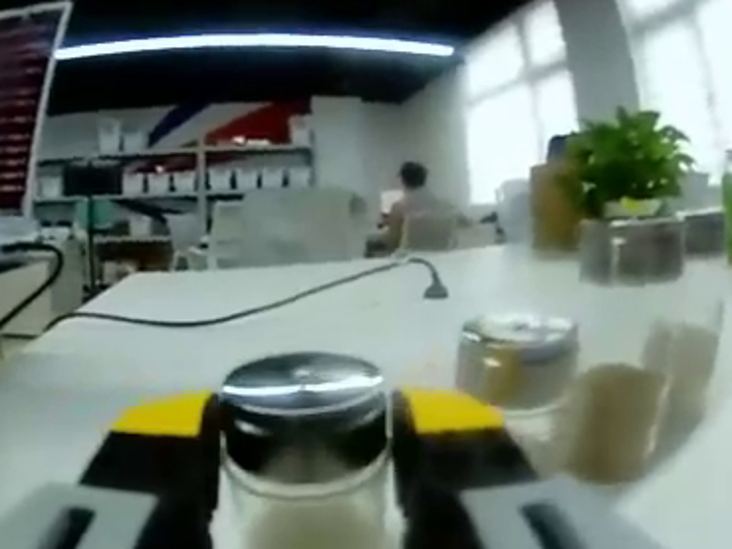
> Distance from the spot at (522, 22) to the spot at (42, 173)? [m] Leave out the unit.
5.67
> Distance from the spot at (584, 96) to the spot at (326, 385)? [m] Leave out the unit.
3.41
> Distance from the spot at (441, 151) to the spot at (137, 456)? [m] Leave out the unit.
5.28
> For this image, is the camera closer to the spot at (90, 115) or not, when compared with the spot at (326, 385)? Return a boolean.
false
> Looking at this photo, what's the depth of the spot at (522, 22)? [m] Leave out the unit.
3.13
> camera to the spot at (584, 96) distance pls
[m] Leave out the unit.
2.70
> Estimate the camera's range to the spot at (441, 151). [m] Leave out the unit.
5.01
> Tell me how far into the scene the spot at (42, 173) sits, measured from the camera. [m] Leave out the unit.
3.84
